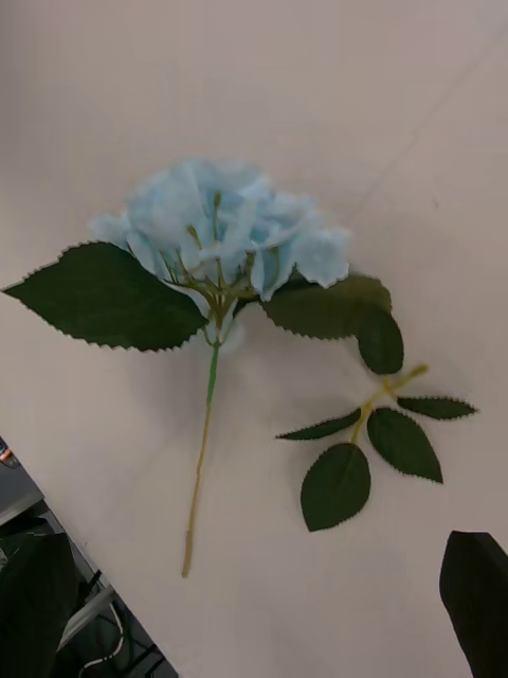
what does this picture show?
a light blue flower on a long stem and a loose sprig of green leaves resting on a pale surface, seen from a gripper's camera.
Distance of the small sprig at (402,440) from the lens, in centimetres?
26.5 cm
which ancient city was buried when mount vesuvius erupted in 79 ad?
pompeii
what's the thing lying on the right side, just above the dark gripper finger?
it's a small sprig of dark green leaves on a yellowish stem.
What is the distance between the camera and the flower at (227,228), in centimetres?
23.5 cm
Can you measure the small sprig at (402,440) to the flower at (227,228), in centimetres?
17.1 cm
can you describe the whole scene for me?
a pale blue artificial-looking flower with big green leaves lies on a plain light surface, with a separate leafy sprig next to it. dark gripper fingers poke in at the bottom corners, and some cables and dark clutter show past the edge at the lower left.
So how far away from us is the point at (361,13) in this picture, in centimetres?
27.3 cm
